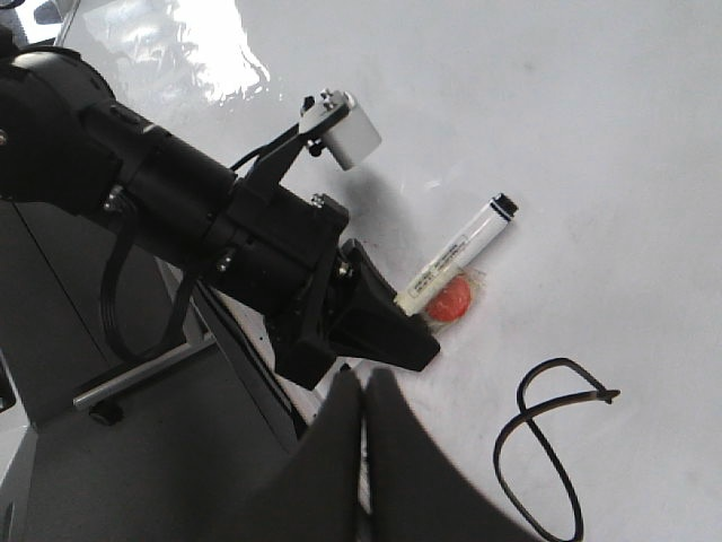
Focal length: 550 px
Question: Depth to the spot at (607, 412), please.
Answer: 25.8 cm from the camera.

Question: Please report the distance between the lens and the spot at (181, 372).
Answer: The depth is 132.9 cm.

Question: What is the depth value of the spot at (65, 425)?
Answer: Maybe 125.4 cm.

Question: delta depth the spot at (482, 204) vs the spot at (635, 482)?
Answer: Looks like 6.7 cm.

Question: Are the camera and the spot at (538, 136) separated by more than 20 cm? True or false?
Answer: true

